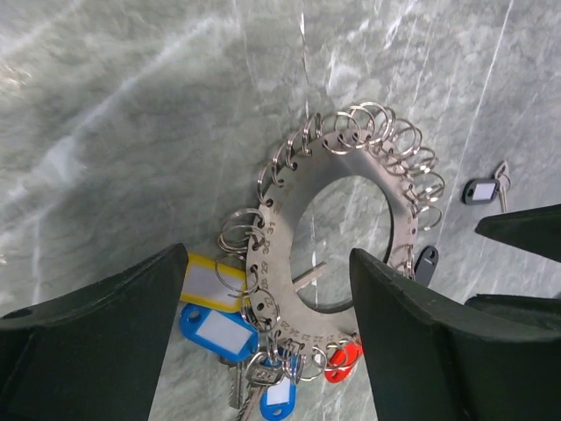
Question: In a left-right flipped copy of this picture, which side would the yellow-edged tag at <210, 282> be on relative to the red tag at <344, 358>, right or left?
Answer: Right

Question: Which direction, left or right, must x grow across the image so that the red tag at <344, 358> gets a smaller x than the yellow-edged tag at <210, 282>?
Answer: Left

